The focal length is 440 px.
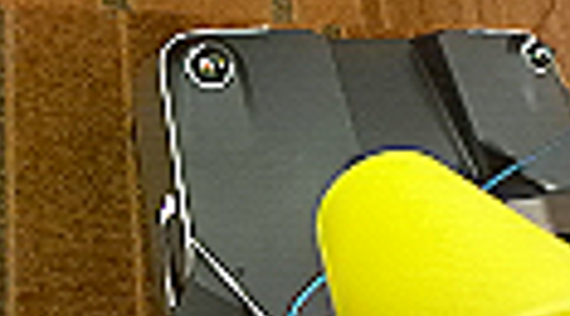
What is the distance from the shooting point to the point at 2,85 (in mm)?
679

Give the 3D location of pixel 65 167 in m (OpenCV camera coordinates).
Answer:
(-0.346, 0.015, 0.689)

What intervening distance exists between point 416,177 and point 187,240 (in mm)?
322

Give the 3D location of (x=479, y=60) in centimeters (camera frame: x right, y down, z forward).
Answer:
(29.3, -14.7, 67.2)

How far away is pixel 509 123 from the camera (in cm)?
64.8

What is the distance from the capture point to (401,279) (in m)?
0.121

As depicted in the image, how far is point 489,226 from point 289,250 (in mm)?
348

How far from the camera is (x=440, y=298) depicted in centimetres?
10.7

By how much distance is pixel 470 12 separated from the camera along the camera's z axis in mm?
1092

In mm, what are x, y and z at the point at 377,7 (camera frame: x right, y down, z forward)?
(207, -340, 994)

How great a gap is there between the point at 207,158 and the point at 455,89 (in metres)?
0.384

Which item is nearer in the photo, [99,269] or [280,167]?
[280,167]

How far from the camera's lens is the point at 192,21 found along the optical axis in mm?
818

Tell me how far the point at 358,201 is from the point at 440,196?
0.096 ft

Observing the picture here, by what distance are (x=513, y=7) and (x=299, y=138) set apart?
94.1 cm

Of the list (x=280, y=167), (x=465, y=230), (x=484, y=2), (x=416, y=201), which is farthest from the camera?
(x=484, y=2)

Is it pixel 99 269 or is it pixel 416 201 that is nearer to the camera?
pixel 416 201

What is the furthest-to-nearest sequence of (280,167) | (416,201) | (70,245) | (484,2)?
(484,2) → (70,245) → (280,167) → (416,201)

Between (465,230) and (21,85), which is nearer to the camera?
(465,230)

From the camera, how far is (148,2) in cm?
79.5

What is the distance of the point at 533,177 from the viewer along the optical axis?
0.625 meters

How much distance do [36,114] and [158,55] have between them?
1.047 feet

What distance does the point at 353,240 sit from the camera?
0.150m
